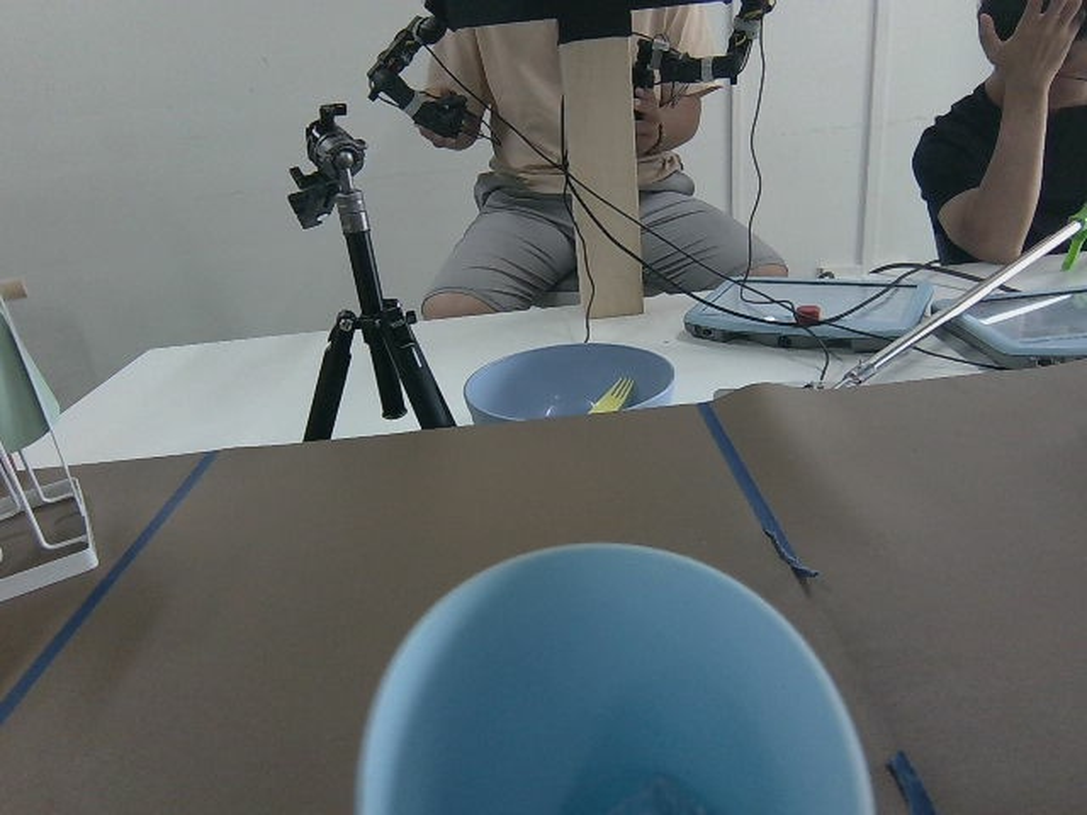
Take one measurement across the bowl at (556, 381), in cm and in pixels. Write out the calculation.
Physical size ≈ 19.7 cm
Edge pixels: (463, 390), (673, 369)
Size in pixels = √((673 − 463)² + (390 − 369)²) = 211 px
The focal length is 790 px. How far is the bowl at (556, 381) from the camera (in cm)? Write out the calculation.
Distance = focal length × physical size / size in pixels = 790 × 19.7 / 211 = 73.8 cm
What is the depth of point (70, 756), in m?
0.355
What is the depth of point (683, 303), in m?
1.228
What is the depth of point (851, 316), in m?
1.015
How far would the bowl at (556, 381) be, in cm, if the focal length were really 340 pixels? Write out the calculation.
Distance = focal length × physical size / size in pixels = 340 × 19.7 / 211 = 31.7 cm
